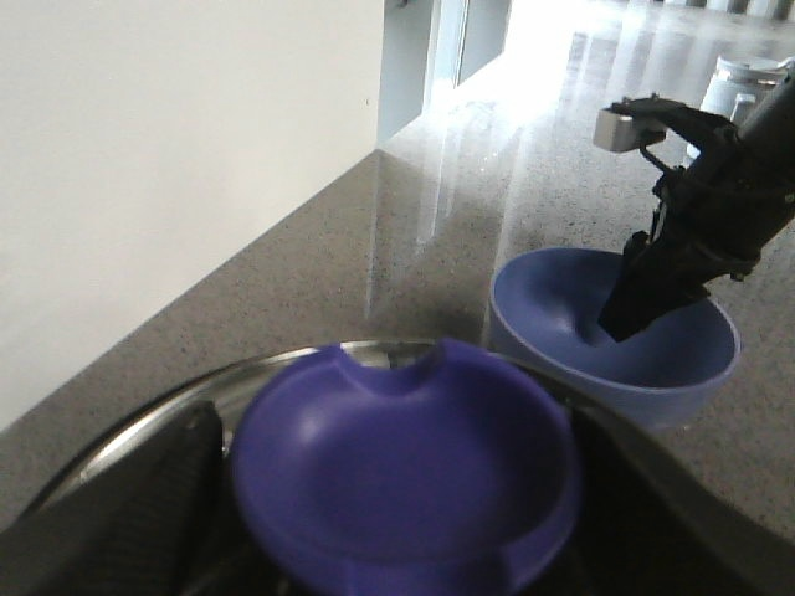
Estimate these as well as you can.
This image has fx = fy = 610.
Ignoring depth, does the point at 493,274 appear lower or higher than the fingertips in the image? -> higher
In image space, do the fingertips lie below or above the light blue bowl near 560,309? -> below
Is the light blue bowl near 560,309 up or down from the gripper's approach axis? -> down
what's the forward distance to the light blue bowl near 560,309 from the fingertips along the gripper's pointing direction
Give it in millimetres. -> 316 millimetres
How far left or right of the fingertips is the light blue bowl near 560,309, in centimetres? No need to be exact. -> 12 centimetres right
